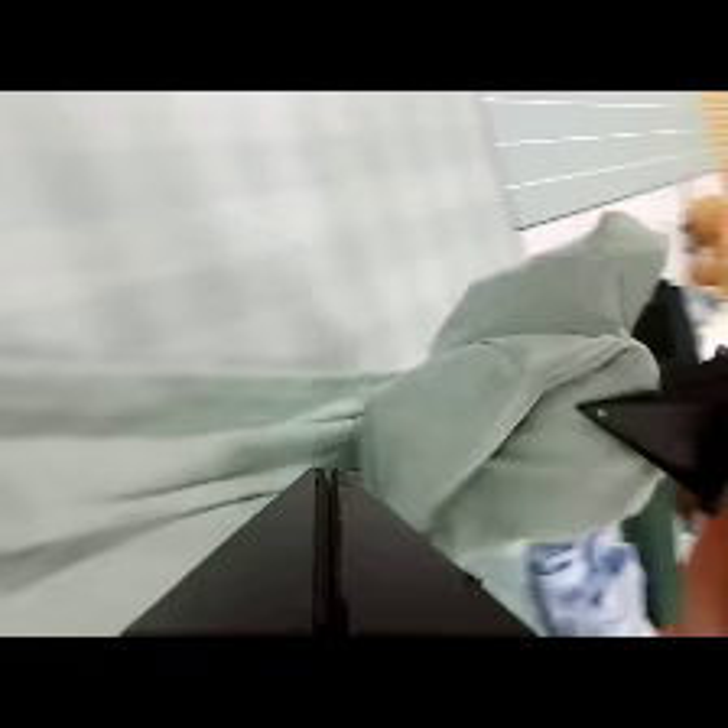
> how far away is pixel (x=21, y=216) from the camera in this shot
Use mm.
387
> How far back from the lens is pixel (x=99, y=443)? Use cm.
41.1
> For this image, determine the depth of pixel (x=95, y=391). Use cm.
41.1
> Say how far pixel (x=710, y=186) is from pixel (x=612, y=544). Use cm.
81.1
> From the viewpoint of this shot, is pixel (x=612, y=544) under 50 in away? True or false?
true
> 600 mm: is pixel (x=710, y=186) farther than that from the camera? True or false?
true
